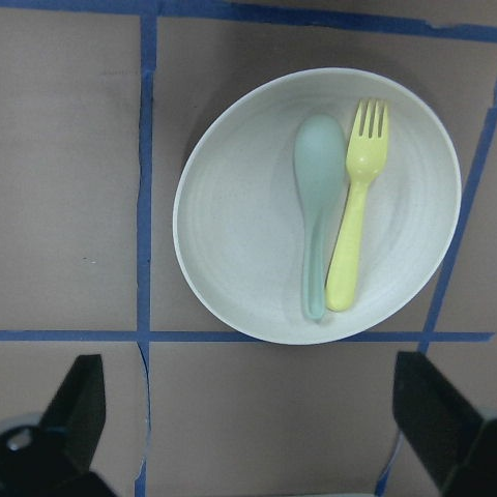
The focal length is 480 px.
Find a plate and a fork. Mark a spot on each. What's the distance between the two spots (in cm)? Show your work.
Plate: at (238, 230), depth ≈ 35.3 cm
Fork: at (369, 137), depth ≈ 31.4 cm
Difference in the image plane ≈ 10.1 cm
Depth difference = 35.3 − 31.4 = 3.9 cm
Total distance = √(difference in the image plane² + depth difference²) = √(10.1² + 3.9²) = 10.8 cm
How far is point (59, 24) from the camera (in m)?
0.285
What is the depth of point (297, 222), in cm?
35.7
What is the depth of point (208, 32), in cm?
29.6
